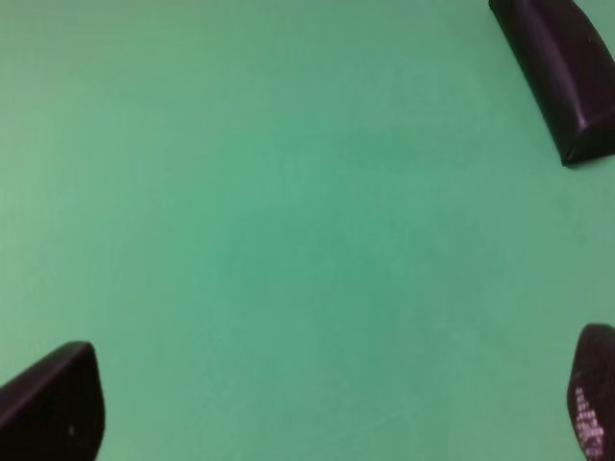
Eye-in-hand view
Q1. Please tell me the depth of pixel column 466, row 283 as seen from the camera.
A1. About 0.382 m.

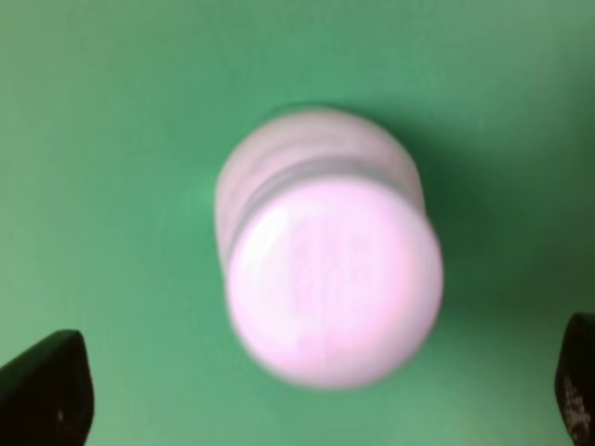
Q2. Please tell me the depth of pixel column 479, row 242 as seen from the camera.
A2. About 0.273 m.

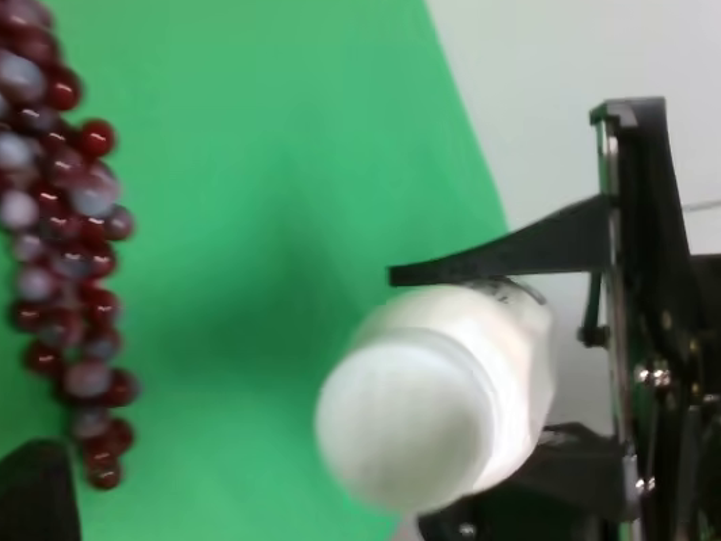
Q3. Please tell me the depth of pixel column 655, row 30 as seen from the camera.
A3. About 0.737 m.

